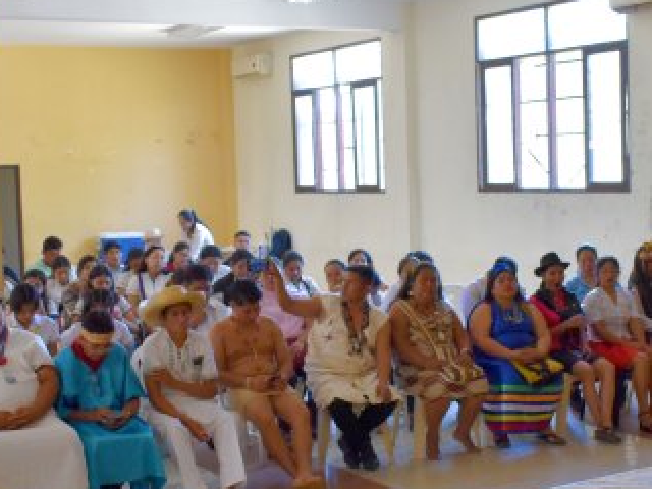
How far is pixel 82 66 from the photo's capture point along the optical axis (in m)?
16.4

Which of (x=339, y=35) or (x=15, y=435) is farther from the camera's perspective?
(x=339, y=35)

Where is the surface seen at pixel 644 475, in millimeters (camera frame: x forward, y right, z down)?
(2984, 761, 551)

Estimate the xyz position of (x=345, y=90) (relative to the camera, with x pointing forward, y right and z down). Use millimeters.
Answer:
(14007, 217, -1659)

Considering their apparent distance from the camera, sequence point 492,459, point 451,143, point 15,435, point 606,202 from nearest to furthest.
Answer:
point 15,435 < point 492,459 < point 606,202 < point 451,143

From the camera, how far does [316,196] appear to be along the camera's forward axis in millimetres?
14671

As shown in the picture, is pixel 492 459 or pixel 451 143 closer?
pixel 492 459

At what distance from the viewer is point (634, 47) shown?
977 cm

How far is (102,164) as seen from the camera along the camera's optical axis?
54.0ft

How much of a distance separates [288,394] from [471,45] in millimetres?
5927

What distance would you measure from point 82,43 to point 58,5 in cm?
504

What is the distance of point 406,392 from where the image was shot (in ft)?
22.9

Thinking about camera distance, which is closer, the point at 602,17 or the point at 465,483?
the point at 465,483

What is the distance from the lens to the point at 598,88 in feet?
33.7

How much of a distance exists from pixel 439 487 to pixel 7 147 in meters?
10.9

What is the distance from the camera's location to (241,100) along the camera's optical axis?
16722mm

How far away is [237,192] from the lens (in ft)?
55.4

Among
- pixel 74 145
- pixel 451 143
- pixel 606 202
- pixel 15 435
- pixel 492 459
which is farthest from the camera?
pixel 74 145

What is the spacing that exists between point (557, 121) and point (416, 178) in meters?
2.07

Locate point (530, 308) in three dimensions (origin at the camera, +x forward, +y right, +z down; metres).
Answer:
(7.36, 1.19, 0.37)

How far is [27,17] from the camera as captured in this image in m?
11.1

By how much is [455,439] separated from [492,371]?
448mm

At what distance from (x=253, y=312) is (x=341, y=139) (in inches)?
305
